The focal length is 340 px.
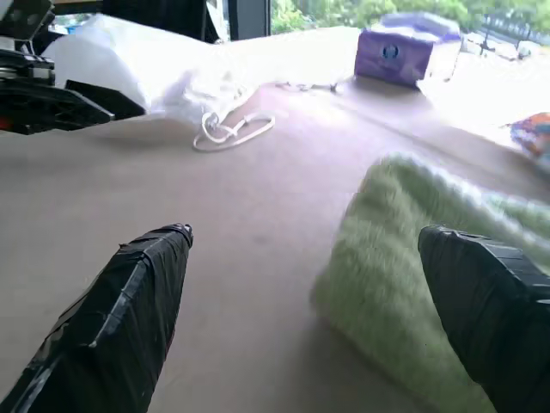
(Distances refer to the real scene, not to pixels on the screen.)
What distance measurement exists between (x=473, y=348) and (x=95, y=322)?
0.077 metres

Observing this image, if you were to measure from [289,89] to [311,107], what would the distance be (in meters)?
0.079

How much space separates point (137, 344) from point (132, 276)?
0.013 metres

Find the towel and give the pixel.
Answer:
(412, 284)

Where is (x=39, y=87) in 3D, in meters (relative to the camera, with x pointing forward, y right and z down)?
(0.235, -0.160, -0.083)

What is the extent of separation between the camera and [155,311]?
0.239 ft

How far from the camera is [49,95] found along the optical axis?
0.238 metres

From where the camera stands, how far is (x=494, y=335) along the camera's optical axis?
6.7 centimetres

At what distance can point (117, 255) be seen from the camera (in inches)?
2.89

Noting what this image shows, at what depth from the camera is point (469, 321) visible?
75mm

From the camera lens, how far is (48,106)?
242mm

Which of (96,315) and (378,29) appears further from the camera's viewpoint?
(378,29)

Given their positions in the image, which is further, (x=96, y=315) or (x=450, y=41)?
(x=450, y=41)

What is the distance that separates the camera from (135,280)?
0.066 meters

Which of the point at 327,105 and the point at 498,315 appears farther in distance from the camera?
the point at 327,105

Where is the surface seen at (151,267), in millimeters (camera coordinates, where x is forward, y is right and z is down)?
(72, -25, 13)

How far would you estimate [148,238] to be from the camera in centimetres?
8.5

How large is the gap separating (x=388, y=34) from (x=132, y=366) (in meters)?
0.599
